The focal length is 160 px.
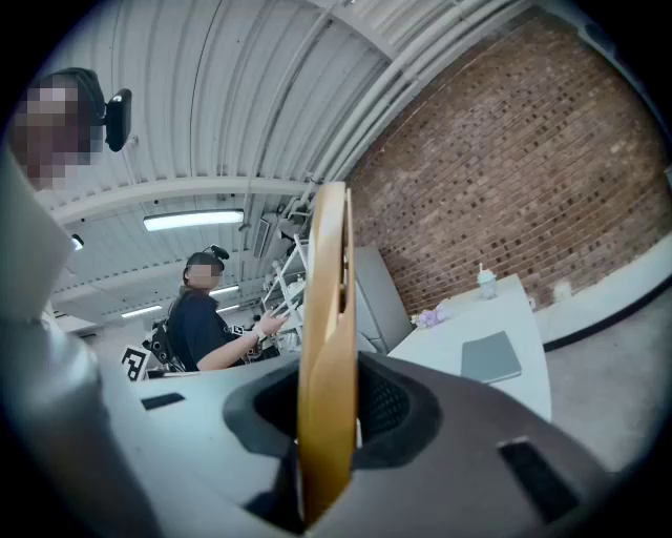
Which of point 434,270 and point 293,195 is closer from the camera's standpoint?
point 434,270

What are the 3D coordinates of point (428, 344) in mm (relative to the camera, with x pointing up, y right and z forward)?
(-328, 415, 614)

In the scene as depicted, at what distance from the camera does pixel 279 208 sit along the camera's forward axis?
249.1 centimetres

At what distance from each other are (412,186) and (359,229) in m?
0.81

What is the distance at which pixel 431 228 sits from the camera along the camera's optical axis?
1.30 meters

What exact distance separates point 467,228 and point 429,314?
33.83 inches

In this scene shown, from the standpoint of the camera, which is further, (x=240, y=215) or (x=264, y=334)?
(x=240, y=215)

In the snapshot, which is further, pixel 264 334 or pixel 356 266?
pixel 356 266

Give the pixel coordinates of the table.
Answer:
(511, 315)

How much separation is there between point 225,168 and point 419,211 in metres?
2.21

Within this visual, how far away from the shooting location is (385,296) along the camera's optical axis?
1.47 m

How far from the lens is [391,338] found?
4.229ft

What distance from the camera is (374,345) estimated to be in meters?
1.25

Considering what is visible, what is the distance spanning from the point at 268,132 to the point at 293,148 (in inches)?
14.87

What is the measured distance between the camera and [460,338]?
510 mm

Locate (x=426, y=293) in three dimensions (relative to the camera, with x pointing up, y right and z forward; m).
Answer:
(-0.227, 0.897, 1.436)

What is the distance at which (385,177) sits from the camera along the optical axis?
153.0 cm

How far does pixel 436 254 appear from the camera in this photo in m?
1.31
